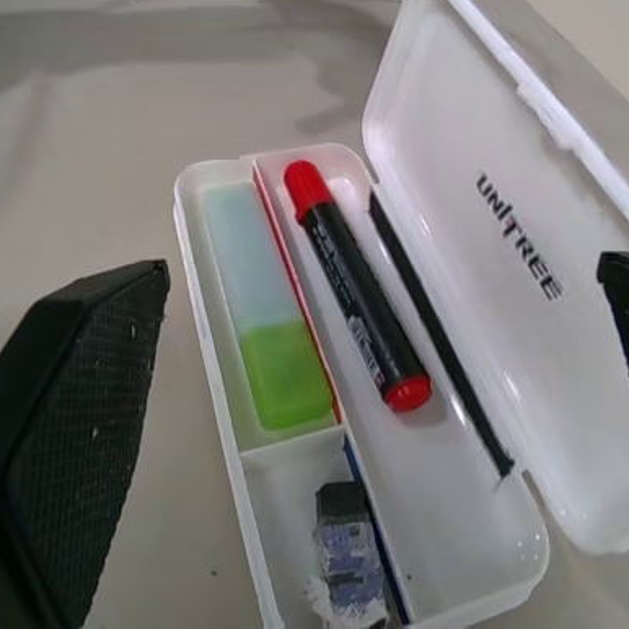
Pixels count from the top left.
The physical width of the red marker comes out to 0.7 inches.
